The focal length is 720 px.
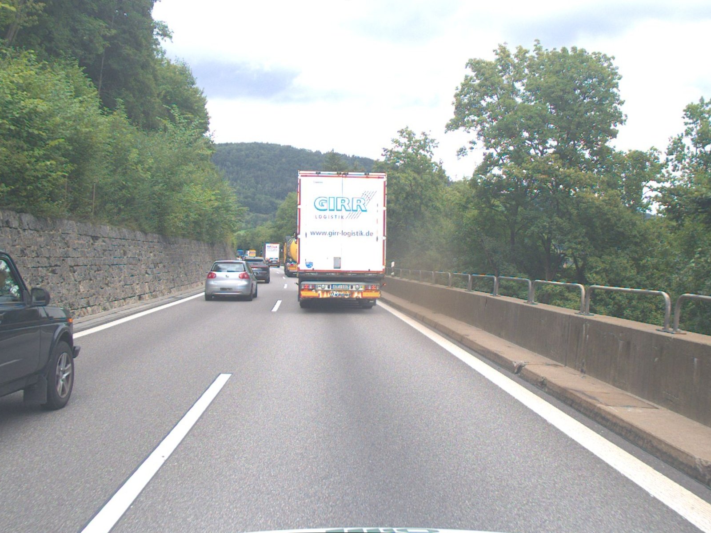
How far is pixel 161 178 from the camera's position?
29413 mm

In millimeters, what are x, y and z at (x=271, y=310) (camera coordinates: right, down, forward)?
(-2549, 1261, 21698)

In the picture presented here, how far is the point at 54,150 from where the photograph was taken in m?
18.5

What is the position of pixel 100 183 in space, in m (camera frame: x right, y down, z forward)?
(-7.71, -2.40, 21.56)

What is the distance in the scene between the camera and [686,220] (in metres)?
18.3

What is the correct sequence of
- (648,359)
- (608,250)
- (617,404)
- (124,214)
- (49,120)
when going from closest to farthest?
(617,404) → (648,359) → (49,120) → (124,214) → (608,250)

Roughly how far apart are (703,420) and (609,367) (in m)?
2.23

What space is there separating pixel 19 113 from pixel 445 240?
33764mm

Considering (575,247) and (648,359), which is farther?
(575,247)

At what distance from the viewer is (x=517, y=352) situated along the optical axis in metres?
11.1

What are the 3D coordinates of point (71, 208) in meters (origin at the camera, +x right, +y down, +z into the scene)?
(-7.71, -1.51, 19.35)

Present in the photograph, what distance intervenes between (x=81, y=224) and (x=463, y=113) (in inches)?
829

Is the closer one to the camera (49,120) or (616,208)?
(49,120)

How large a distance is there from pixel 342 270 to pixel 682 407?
532 inches

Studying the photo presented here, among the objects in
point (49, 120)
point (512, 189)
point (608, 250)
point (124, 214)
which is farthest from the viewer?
point (512, 189)

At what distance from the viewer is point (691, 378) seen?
688cm

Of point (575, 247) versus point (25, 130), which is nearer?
point (25, 130)

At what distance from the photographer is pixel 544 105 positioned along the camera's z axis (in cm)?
2969

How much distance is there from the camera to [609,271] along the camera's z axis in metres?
29.1

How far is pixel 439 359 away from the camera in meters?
11.4

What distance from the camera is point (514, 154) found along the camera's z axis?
97.4 feet

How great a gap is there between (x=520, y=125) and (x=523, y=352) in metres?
21.4

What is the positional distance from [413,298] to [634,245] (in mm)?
10619
